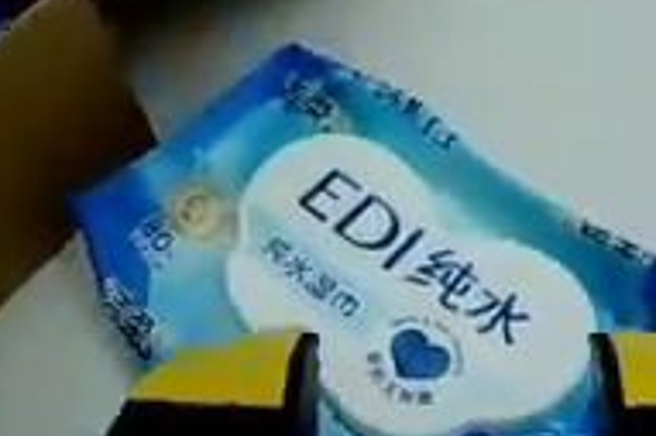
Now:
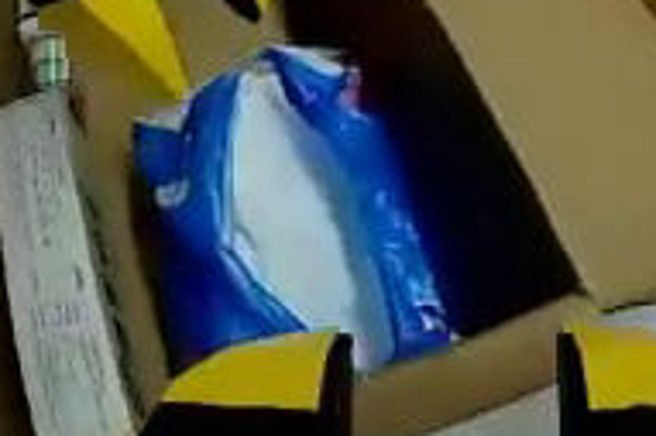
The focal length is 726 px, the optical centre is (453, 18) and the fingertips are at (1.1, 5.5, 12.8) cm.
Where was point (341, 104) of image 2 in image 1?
out of view
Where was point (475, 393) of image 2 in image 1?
[49, 100]
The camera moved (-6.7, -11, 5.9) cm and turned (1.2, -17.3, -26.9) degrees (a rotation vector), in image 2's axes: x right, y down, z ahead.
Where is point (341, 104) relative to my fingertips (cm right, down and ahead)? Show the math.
Same point in image 1: out of view, so can't triangulate
Depth ≈ 24.9 cm
Right of the camera = (x - centre x) * depth / focal length = (341 - 453) * 24.9 / 726 = -3.8 cm
Down from the camera = (y - centre y) * depth / focal length = (104 - 18) * 24.9 / 726 = 2.9 cm
From the fingertips = (right, down, depth) - fingertips = (-3.8, 2.9, 24.9) - (1.1, 5.5, 12.8) = (-4.9, -2.6, 12.1) cm
Between the fingers? no
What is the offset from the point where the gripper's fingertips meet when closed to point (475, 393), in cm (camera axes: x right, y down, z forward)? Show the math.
Same point in image 1: (49, 100)
Lens distortion: too large to triangulate
Depth ≈ 18.2 cm
Right of the camera ≈ 0.6 cm
Down from the camera ≈ 10.4 cm
From the fingertips = (right, down, depth) - fingertips = (0.6, 10.4, 18.2) - (1.1, 5.5, 12.8) = (-0.5, 4.9, 5.4) cm
Between the fingers? no
